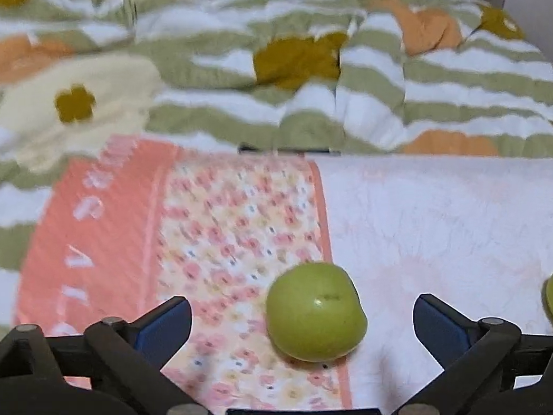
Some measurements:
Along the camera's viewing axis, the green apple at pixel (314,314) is 18 cm out.
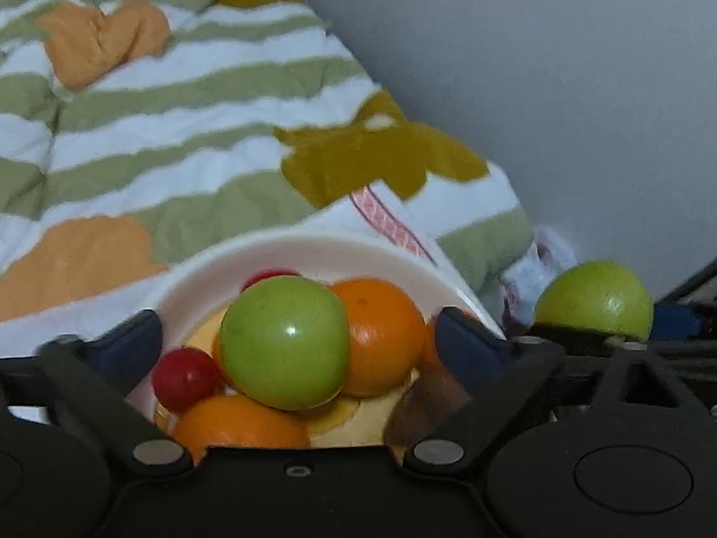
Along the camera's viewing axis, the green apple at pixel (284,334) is 16 cm out.
